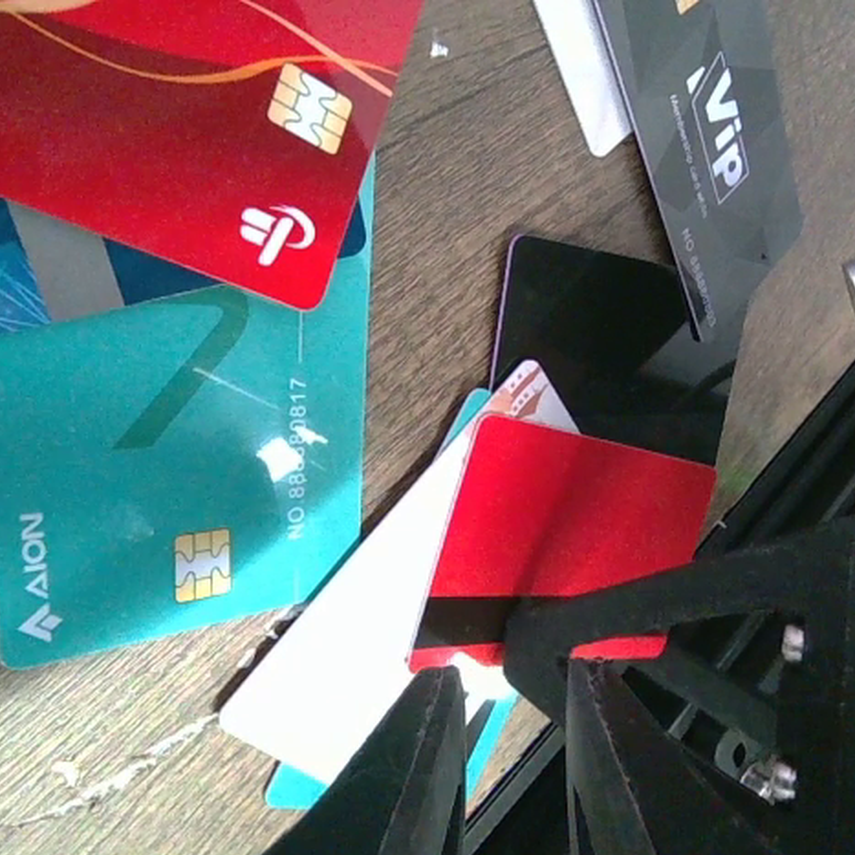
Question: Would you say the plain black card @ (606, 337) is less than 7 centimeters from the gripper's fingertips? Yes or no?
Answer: no

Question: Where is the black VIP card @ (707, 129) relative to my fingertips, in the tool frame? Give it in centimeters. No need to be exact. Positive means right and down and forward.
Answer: +4, -7, +11

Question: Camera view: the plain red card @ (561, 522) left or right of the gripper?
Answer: right

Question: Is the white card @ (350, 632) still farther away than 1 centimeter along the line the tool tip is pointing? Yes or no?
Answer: yes

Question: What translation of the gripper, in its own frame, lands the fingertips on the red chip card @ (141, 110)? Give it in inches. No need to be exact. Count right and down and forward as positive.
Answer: -2, -3, +1

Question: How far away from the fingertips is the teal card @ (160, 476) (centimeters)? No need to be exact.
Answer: 6

